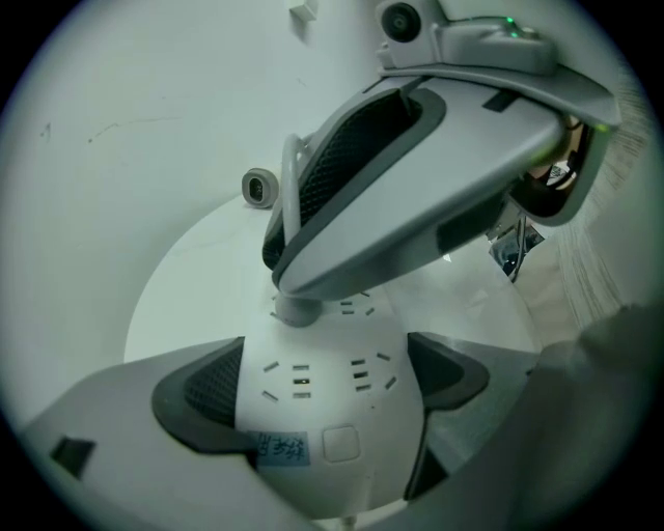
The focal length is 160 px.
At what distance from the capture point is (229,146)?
0.241m

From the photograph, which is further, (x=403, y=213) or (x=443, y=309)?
(x=443, y=309)

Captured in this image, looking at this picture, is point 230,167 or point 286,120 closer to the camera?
point 230,167

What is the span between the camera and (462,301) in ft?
0.469

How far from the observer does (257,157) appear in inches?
12.67

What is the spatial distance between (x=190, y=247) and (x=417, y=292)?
0.280m

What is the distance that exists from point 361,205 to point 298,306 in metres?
0.058

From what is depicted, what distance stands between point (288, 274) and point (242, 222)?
8.37 inches

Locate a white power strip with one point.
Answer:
(330, 415)

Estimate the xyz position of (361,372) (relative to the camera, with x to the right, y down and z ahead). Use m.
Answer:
(0.014, 0.049, 0.062)

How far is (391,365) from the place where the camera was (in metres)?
0.064

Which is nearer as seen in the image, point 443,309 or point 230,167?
point 443,309

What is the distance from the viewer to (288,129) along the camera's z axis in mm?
374

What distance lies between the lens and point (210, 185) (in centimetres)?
23.9

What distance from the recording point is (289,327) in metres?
0.075

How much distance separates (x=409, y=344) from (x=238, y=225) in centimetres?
25.1

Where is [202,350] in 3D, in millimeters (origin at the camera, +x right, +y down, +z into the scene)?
(-55, 37, 50)

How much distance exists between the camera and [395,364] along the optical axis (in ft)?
0.212
